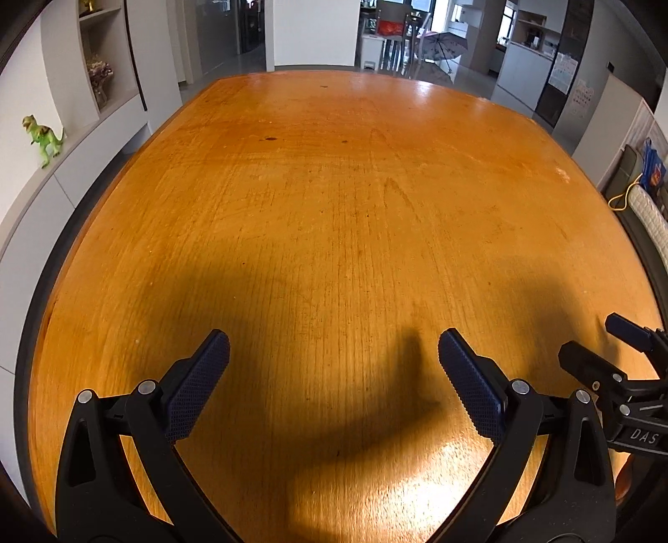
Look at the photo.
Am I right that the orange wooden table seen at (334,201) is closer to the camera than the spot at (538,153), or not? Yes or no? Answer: Yes
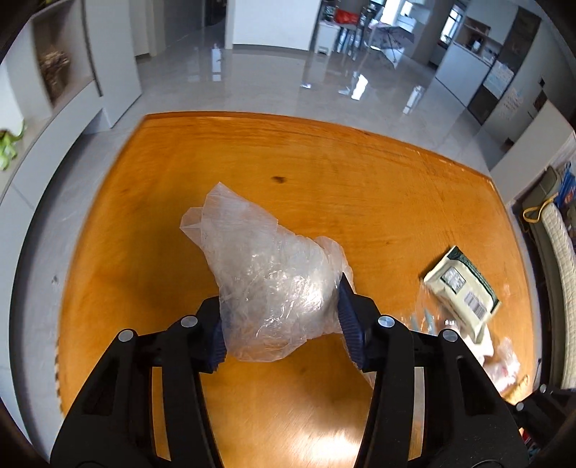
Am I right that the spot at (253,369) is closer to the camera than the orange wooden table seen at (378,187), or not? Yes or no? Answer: Yes
